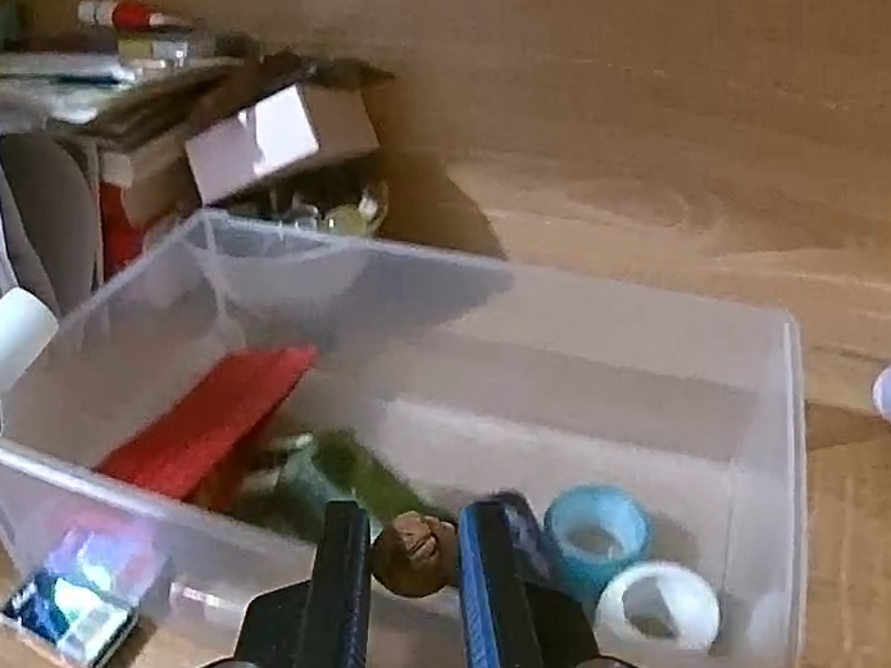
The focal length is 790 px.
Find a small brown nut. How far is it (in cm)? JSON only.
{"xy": [414, 555], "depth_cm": 12.5}
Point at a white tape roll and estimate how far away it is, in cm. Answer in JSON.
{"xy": [671, 595], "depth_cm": 23.2}
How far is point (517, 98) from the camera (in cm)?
37.9
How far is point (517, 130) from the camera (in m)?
0.388
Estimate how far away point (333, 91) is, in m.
0.384
